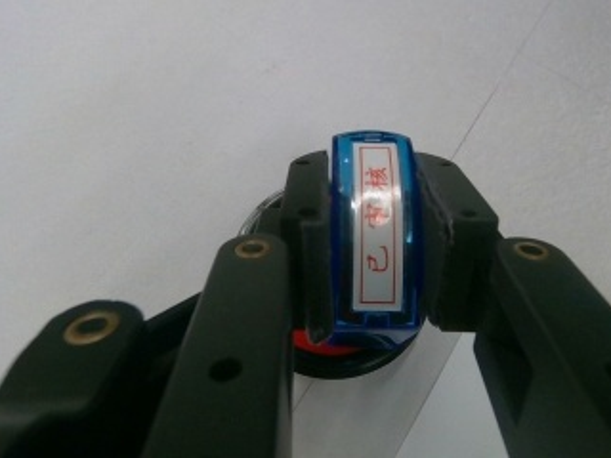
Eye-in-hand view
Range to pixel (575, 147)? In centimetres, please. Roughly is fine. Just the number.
17
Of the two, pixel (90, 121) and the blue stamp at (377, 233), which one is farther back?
pixel (90, 121)
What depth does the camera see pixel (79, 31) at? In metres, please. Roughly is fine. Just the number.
0.19
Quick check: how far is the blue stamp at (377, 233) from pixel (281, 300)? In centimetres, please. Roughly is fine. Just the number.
4
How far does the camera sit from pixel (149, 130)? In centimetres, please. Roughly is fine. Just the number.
17
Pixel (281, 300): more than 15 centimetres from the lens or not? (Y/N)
N.
